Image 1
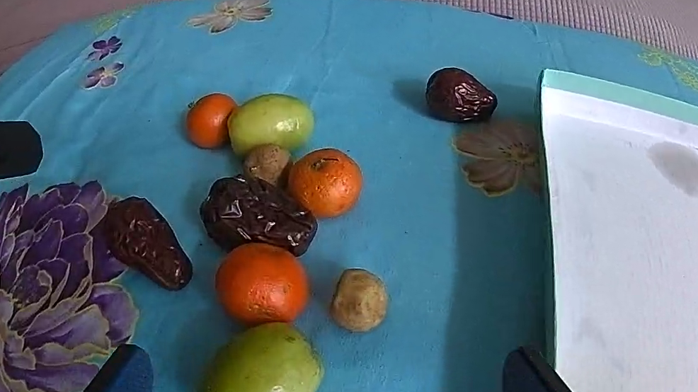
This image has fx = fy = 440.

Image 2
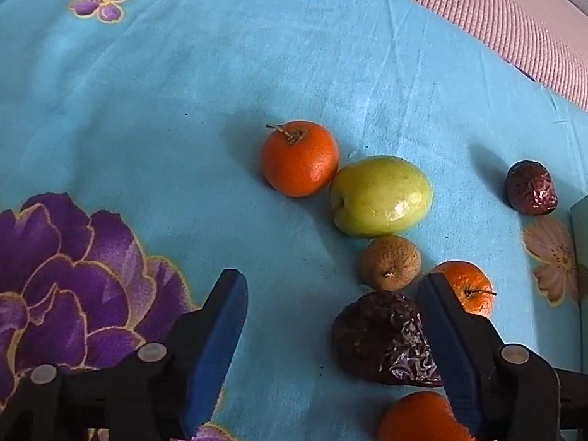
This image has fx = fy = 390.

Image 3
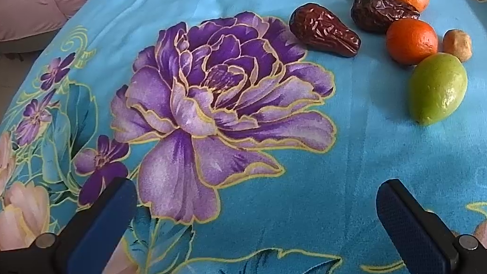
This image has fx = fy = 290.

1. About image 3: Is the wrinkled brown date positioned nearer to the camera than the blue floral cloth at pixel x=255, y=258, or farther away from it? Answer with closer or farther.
farther
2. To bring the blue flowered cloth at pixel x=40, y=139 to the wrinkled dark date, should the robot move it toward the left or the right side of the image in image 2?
right
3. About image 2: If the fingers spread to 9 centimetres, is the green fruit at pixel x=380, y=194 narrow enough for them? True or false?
true
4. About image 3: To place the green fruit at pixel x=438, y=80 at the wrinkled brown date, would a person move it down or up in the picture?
up
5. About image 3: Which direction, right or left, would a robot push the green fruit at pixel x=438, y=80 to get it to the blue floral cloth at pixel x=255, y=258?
left
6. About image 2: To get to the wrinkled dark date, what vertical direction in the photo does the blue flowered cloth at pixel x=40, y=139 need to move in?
down
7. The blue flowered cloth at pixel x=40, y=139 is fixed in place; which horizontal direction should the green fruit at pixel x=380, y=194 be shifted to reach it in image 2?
left
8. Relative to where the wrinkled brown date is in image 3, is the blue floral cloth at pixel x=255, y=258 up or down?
down
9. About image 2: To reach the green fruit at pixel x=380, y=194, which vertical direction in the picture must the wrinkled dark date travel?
up
